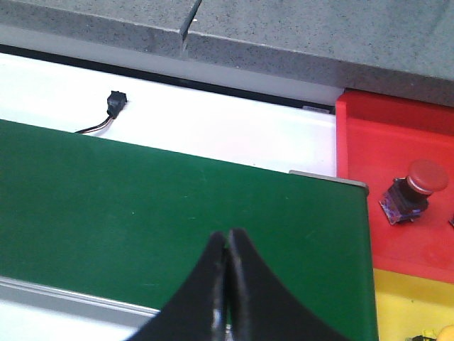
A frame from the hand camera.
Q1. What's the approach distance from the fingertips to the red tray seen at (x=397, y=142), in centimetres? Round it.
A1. Approx. 35 centimetres.

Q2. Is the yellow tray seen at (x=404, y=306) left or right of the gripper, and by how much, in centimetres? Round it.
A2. 17 centimetres to the right.

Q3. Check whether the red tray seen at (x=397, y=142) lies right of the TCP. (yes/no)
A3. Yes.

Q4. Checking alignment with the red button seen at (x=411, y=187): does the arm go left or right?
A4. Right.

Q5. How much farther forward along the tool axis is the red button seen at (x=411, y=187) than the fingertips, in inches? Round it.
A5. Approx. 9 inches.

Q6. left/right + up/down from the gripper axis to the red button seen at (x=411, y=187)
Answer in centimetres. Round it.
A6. 19 centimetres to the right, 8 centimetres down.

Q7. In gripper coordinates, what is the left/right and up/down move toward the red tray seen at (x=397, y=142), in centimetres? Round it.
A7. 23 centimetres to the right, 7 centimetres down.

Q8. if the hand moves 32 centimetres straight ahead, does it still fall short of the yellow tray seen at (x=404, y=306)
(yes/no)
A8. No.

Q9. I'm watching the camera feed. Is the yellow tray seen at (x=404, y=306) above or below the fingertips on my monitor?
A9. Below.

